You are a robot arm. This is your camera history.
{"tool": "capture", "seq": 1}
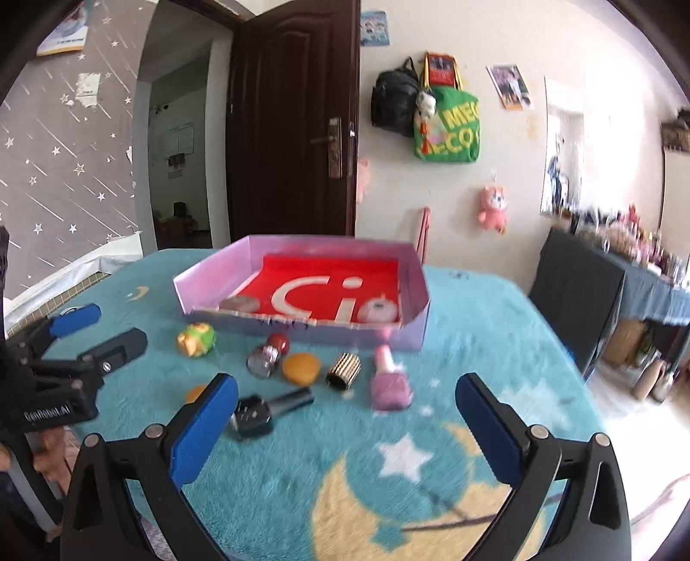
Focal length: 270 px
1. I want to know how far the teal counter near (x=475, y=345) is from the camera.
Around 29.0cm.
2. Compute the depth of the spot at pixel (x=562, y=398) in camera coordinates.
The depth is 19.6cm.
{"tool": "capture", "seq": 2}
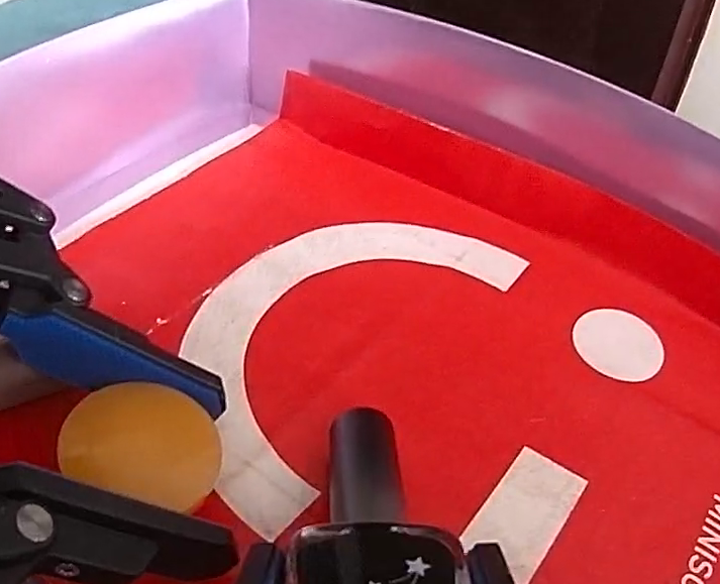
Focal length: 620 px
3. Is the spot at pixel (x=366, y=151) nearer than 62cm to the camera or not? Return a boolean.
true
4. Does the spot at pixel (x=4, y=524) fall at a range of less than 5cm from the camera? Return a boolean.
false
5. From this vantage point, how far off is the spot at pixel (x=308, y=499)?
Its depth is about 14.4cm.
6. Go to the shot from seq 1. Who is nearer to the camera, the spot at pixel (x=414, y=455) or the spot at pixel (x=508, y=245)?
Should be the spot at pixel (x=414, y=455).
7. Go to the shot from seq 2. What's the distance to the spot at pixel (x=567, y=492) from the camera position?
About 14.9cm from the camera.
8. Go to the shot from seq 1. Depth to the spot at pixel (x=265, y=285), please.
The spot at pixel (x=265, y=285) sits about 42.8cm away.
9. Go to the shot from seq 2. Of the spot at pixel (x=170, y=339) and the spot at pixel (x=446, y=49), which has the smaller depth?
The spot at pixel (x=170, y=339) is closer.
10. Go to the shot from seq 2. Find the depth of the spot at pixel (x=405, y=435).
I'd estimate 16.0cm.
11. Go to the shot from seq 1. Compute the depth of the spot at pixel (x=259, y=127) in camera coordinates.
The spot at pixel (x=259, y=127) sits about 105.0cm away.
